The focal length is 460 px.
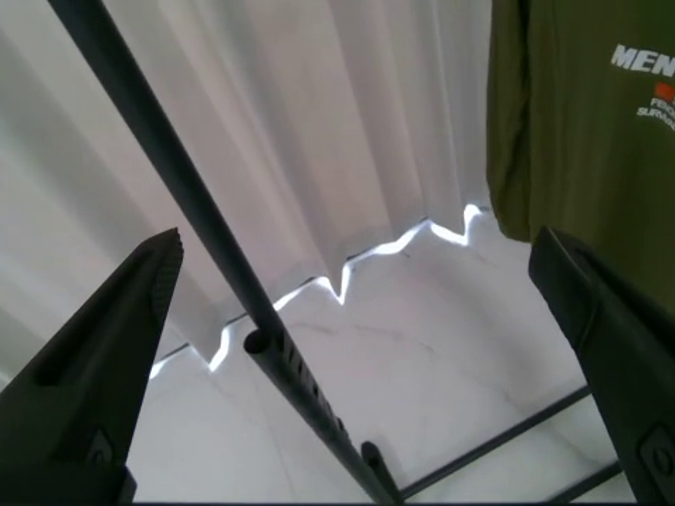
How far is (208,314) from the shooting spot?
4.369ft

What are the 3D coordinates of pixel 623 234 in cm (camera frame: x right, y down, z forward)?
(30.5, -2.0, 49.8)

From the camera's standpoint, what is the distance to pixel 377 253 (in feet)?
4.686

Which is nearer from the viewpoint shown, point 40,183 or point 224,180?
point 40,183

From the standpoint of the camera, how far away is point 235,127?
102.0cm

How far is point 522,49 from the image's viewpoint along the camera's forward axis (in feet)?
1.935

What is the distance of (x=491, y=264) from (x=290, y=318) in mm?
601

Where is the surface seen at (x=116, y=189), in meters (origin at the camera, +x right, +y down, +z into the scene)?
(-0.503, -0.145, 1.010)

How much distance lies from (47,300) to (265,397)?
0.602m

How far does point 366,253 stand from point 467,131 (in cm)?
46.2

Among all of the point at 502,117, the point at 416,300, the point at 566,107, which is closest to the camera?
the point at 566,107

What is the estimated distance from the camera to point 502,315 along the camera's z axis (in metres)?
1.190

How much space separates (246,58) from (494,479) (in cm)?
100.7

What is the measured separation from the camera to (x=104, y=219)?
1008mm

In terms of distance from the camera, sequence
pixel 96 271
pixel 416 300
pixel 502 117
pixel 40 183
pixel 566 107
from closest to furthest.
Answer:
pixel 566 107 < pixel 502 117 < pixel 40 183 < pixel 96 271 < pixel 416 300

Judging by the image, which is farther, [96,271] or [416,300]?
[416,300]

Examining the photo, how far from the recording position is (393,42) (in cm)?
101.9

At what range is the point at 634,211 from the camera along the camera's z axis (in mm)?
473

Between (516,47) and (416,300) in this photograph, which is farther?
(416,300)

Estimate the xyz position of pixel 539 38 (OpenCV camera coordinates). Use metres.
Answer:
(0.239, -0.255, 0.548)

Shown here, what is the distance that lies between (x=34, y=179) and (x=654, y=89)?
100.8 centimetres

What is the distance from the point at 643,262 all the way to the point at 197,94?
83.9 cm

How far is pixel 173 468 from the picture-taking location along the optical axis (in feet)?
3.792
